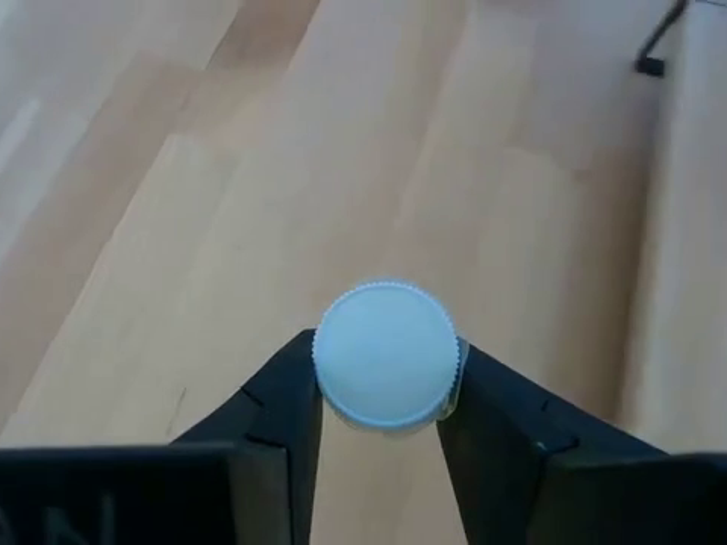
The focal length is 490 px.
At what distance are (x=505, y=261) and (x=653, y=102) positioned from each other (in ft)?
0.469

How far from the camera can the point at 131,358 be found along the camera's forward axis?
0.772ft

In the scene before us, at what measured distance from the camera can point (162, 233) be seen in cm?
25.9

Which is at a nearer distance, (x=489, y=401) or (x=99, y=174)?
(x=489, y=401)

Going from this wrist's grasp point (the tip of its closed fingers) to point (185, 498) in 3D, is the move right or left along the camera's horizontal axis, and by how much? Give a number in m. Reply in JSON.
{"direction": "left", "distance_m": 0.017}

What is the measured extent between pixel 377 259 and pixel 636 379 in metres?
0.128

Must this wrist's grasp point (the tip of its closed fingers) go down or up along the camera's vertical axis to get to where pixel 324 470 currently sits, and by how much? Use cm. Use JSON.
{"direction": "down", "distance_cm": 7.1}

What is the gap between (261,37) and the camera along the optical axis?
30.7 cm

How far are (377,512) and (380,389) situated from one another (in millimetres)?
157

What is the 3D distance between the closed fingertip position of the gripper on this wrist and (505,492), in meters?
0.042

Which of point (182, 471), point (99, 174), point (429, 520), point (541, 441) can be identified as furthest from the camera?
point (99, 174)

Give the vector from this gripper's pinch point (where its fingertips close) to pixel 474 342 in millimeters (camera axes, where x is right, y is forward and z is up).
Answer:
(51, 137, -15)

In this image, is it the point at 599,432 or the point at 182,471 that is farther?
the point at 599,432

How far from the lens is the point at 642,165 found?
0.935 feet

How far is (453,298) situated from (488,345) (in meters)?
0.029

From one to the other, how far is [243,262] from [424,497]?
14.4cm

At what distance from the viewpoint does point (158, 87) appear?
291 millimetres

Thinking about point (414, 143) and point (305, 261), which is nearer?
point (305, 261)

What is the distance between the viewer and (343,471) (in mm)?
223

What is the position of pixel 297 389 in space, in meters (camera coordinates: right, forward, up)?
(-0.011, 0.077, -0.019)

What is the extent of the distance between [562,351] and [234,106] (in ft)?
0.746

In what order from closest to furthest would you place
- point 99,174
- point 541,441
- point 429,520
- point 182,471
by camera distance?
point 182,471 < point 541,441 < point 429,520 < point 99,174

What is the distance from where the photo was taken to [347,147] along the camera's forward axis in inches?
11.09

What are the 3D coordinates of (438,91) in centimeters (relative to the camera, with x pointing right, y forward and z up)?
(4.4, 29.7, 10.9)

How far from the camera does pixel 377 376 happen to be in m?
0.088

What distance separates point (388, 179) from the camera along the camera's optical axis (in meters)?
0.276

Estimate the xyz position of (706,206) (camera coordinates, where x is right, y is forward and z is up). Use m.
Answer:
(0.154, 0.228, 0.030)
